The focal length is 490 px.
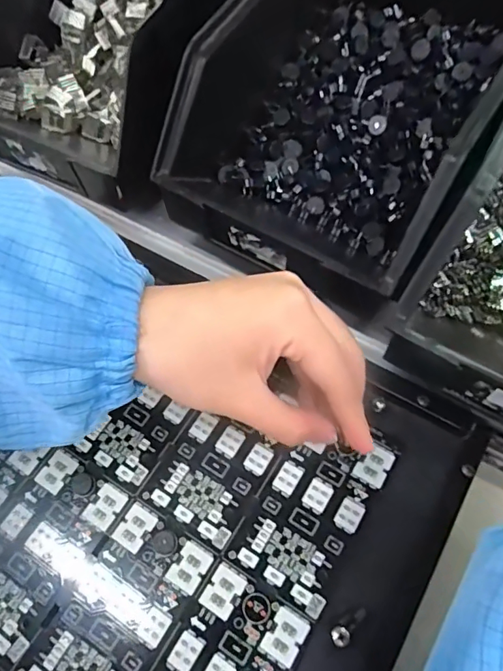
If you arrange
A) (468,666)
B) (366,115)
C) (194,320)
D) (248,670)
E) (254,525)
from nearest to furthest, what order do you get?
(468,666)
(194,320)
(248,670)
(254,525)
(366,115)

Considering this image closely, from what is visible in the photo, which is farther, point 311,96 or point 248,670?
point 311,96

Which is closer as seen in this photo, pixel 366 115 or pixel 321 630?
pixel 321 630

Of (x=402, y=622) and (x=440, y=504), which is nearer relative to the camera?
(x=402, y=622)

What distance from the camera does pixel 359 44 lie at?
1.141 feet

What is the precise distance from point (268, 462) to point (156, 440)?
0.217 ft

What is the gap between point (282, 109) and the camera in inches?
13.82

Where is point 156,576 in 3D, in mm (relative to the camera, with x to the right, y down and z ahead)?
(-50, 125, 246)

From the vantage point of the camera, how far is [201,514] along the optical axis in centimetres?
26.2

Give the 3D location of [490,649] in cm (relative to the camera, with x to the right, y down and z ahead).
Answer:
(7.2, 9.5, 14.9)

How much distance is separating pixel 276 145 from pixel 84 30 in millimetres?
189

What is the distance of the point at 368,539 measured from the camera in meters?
0.257

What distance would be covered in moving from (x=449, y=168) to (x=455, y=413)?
0.443 feet

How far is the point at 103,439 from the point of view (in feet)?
0.927

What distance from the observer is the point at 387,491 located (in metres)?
0.270

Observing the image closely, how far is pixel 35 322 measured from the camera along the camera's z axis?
174 millimetres

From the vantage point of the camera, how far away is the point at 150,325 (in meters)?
0.197

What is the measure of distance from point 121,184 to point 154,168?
28mm

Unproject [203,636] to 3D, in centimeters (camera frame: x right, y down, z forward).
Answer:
(-2.4, 14.8, 23.4)

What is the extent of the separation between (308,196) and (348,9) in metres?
0.142

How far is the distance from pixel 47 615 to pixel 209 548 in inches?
3.43

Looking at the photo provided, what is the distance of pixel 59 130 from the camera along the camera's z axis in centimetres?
35.4

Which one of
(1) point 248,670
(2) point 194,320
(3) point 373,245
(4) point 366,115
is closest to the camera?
(2) point 194,320
